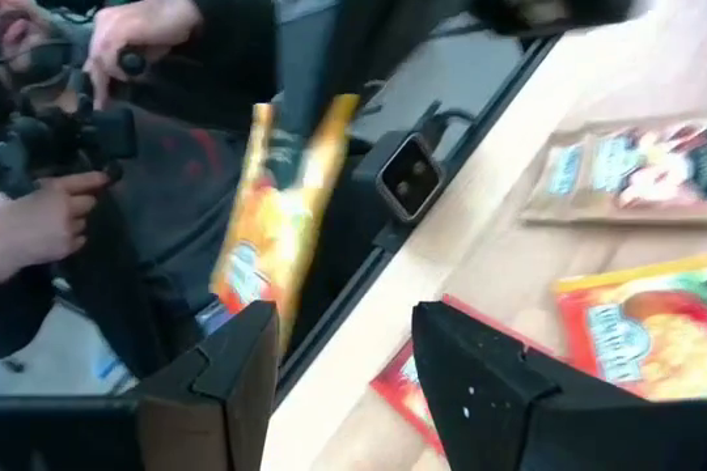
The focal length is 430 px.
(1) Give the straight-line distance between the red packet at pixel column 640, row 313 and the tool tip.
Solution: roughly 14 centimetres
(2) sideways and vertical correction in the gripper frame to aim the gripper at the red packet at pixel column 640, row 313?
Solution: right 12 centimetres / down 3 centimetres
